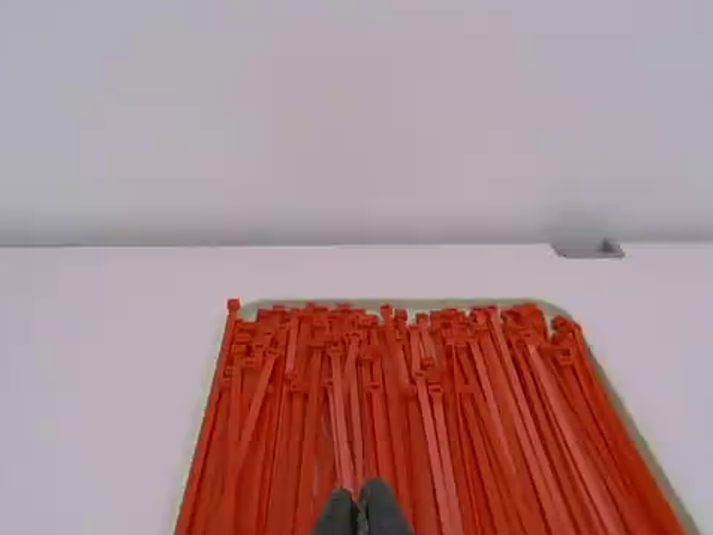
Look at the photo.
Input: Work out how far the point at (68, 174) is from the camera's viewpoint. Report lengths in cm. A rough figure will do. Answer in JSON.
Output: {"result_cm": 55}
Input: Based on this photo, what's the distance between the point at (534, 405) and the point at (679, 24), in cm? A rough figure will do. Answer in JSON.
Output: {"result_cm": 38}
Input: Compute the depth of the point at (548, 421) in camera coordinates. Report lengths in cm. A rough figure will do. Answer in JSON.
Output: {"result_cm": 35}
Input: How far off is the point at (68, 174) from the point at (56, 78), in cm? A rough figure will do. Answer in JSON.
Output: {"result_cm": 9}
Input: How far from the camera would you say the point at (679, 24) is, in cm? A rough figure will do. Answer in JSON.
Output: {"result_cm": 52}
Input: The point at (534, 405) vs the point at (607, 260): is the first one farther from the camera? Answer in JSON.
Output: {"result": false}
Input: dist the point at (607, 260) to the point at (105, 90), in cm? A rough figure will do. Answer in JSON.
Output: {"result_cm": 48}
